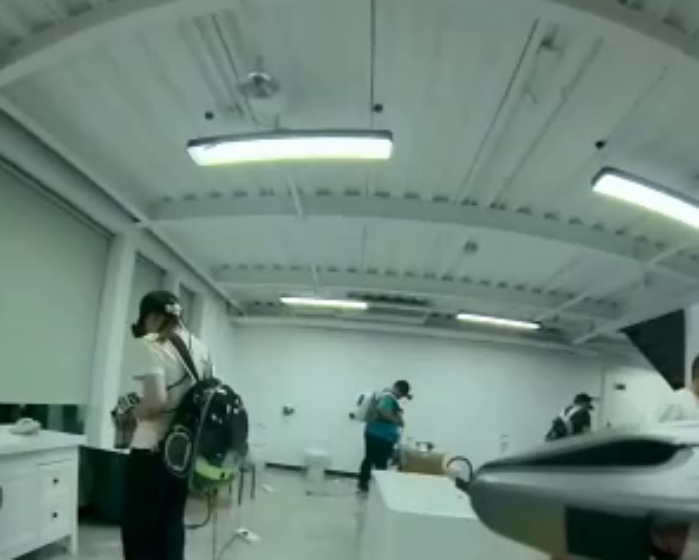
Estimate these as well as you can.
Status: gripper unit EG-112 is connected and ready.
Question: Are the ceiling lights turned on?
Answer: Yes, they are on.

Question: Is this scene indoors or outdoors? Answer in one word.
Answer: Indoors

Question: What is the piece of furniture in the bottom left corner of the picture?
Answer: A white cabinet with drawers

Question: How far away does point (402, 152) sit from the point where this was shot?
Answer: about 2.51 m

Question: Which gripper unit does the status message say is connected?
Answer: The connected gripper unit is EG-112.

Question: Depth of point (237, 294) minus depth of point (131, 509)?
Answer: about 3.85 m

